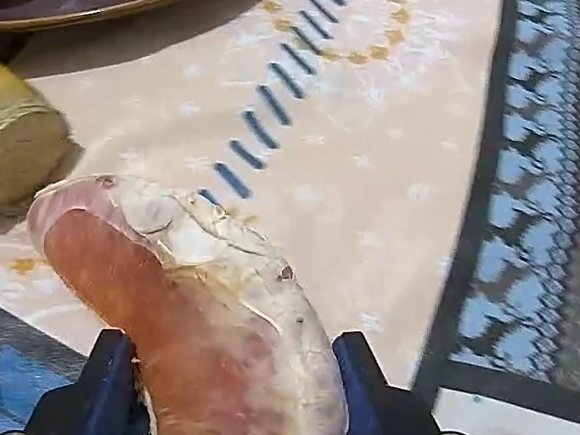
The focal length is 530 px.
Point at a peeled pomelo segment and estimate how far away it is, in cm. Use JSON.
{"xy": [217, 362], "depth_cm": 10.2}
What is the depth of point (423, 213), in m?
0.134
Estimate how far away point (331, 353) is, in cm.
10.7
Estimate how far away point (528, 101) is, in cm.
14.8
